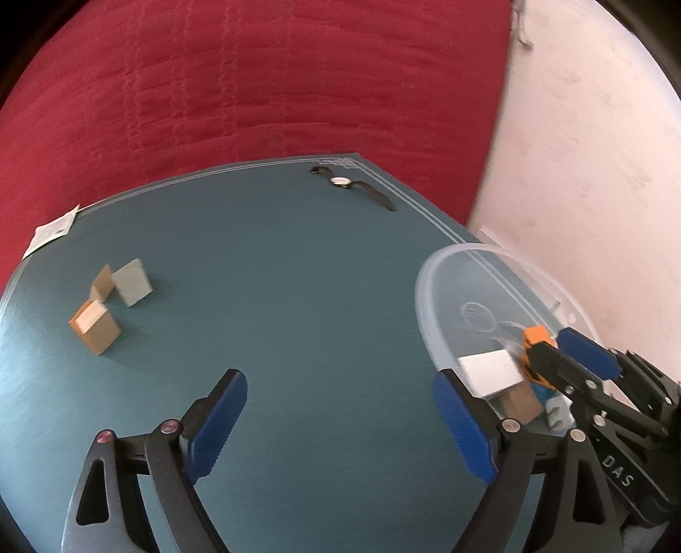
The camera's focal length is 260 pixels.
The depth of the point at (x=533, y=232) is 654 millimeters.
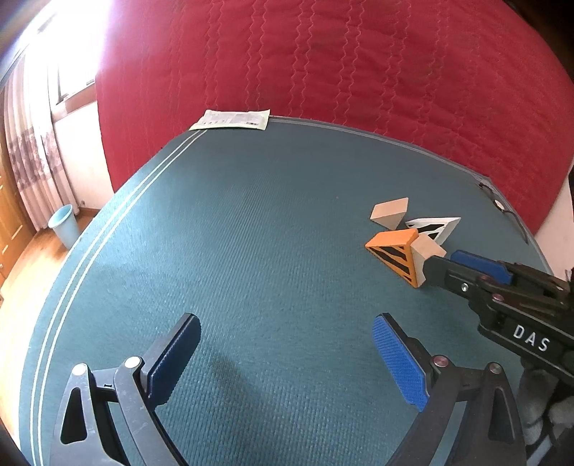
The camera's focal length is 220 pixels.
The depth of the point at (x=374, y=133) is 418 millimeters.
